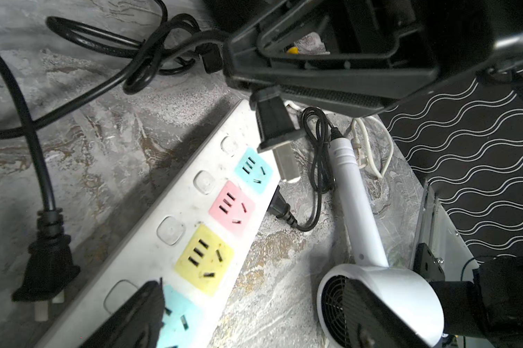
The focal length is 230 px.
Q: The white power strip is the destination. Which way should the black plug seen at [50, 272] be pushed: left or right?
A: right
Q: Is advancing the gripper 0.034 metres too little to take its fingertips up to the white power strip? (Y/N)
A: Y
